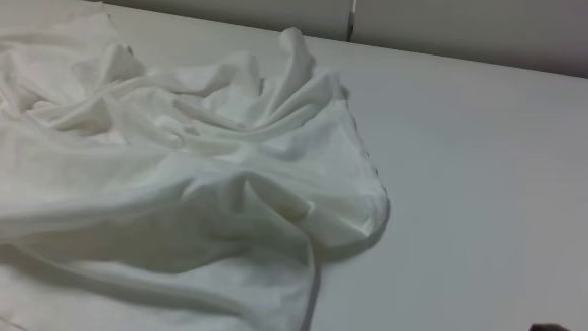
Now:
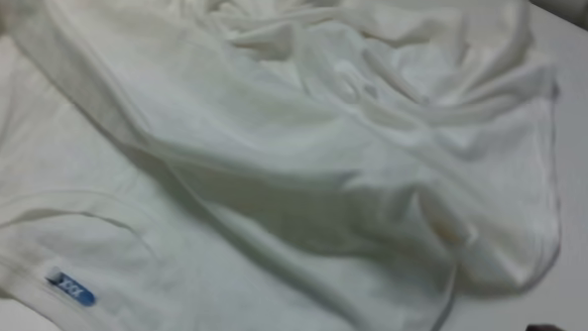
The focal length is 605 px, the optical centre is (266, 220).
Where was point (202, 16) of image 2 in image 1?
[17, 115]
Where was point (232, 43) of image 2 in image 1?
[54, 129]
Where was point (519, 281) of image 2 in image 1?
[366, 234]
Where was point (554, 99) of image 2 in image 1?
[345, 98]
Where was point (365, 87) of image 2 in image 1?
[185, 129]
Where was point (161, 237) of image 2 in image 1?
[31, 313]
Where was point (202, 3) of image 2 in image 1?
[14, 105]
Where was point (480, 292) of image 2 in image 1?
[337, 254]
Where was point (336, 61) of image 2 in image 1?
[153, 117]
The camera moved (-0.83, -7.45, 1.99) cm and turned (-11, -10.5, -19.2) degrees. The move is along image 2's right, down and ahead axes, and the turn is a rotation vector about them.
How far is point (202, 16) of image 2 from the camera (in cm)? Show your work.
In image 1: (17, 115)
Lens distortion: small
Without the rotation = (17, 115) rotated by (11, 10.5, 19.2) degrees = (193, -60)
Disparity in y = -60 - 16 = -76 px
Pixels from centre = -60 - 220 = -280 px
Depth = (focal length × move down - pixels from centre × move ahead) / disparity = (605 × (-7.45) - (-280) × 1.99) / (-76) = (-4507.25 - (-557.2)) / (-76) = -3950.05 / (-76) = 52.0 cm
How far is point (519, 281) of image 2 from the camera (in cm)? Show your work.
In image 1: (366, 234)
Lens distortion: small
Without the rotation = (366, 234) rotated by (11, 10.5, 19.2) degrees = (493, 170)
Disparity in y = 170 - 281 = -111 px
Pixels from centre = 170 - 220 = -50 px
Depth = (focal length × move down - pixels from centre × move ahead) / disparity = (605 × (-7.45) - (-50) × 1.99) / (-111) = (-4507.25 - (-99.5)) / (-111) = -4407.75 / (-111) = 39.7 cm
